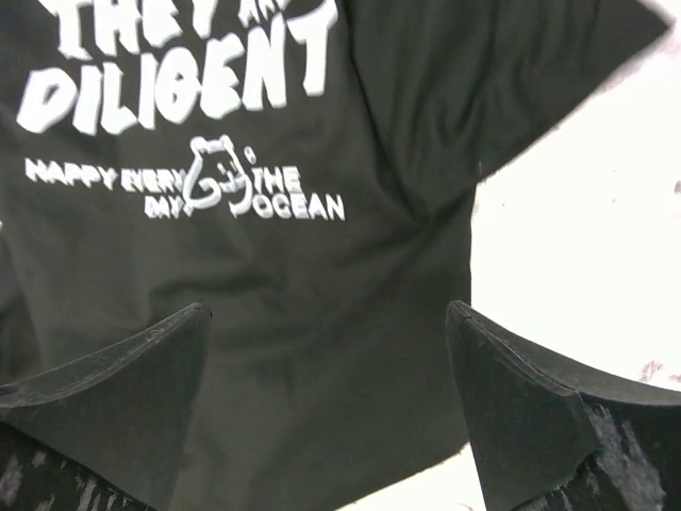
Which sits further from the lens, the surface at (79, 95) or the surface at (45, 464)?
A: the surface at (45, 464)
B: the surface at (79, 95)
B
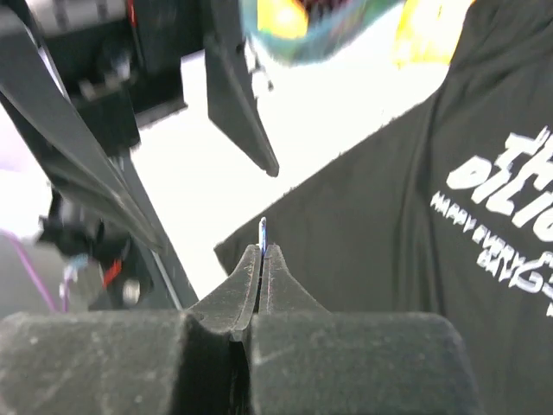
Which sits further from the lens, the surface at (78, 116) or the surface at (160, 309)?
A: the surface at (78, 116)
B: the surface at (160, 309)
B
